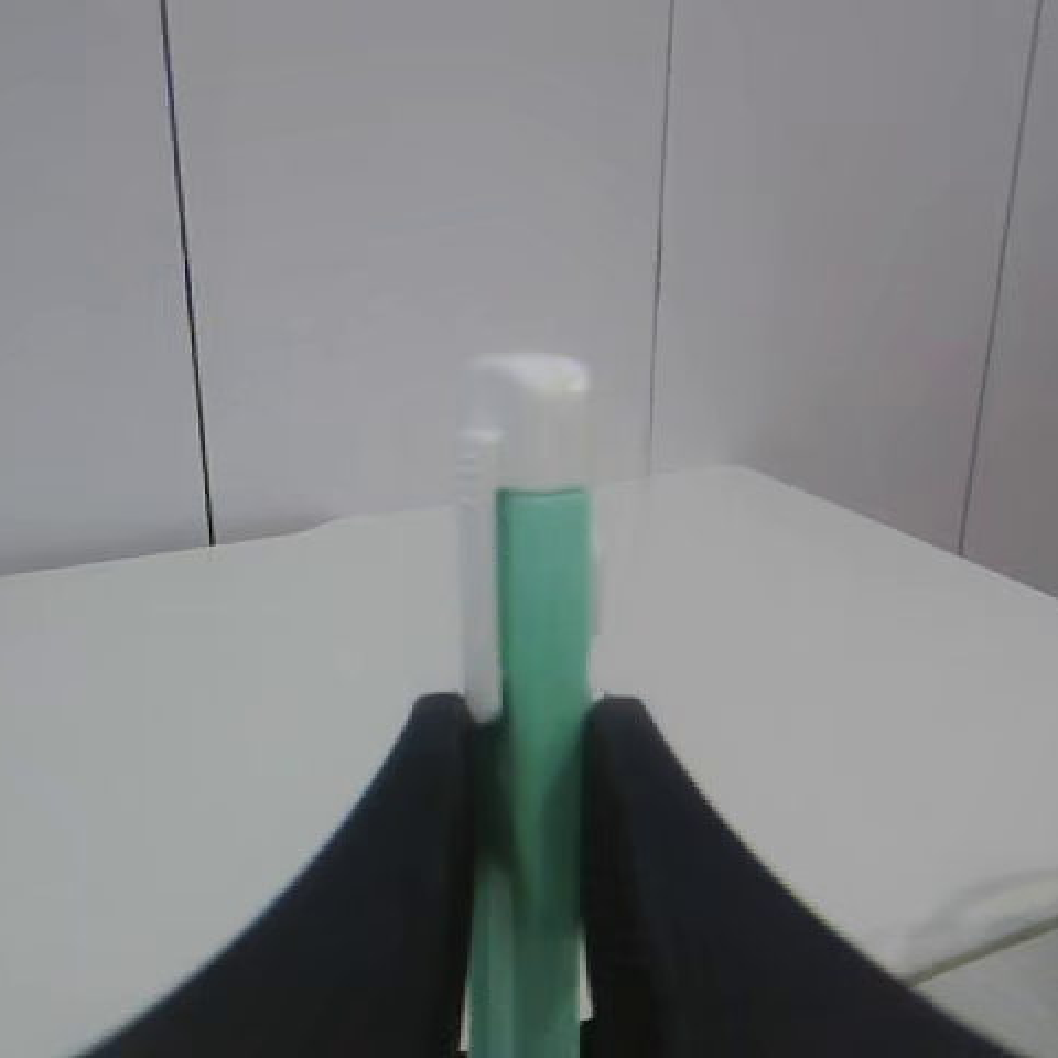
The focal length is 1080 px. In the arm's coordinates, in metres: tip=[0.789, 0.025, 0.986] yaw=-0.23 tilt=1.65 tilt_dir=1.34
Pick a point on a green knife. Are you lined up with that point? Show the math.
Green knife: at (543, 730)
Going straight down, the gripper lands at: (531, 779)
Offset right in the image ≈ 0.001 m
Offset up in the image ≈ -0.005 m, after correcting for the viewing angle (in raw pixels, the point is above the landing spot)
Image right, in the arm's axes = (cos(yaw), sin(yaw)) = (cos(-0.23), sin(-0.23)) = (0.974, -0.228)
Image up, in the arm's axes = (-sin(yaw), cos(yaw)) = (0.228, 0.974)
Move = offset right · image right + offset up · image up = 0.001 · (0.974, -0.228) + (-0.005) · (0.228, 0.974) = (0.000, -0.005) m
Target = tip + move = (0.789, 0.025) + (0.000, -0.005) = (0.789, 0.020) m
Length of the move = √(0.000² + (-0.005)²) = 0.005 m
Lined up (within 0.02 m)? 0.005 < 0.02, so yes
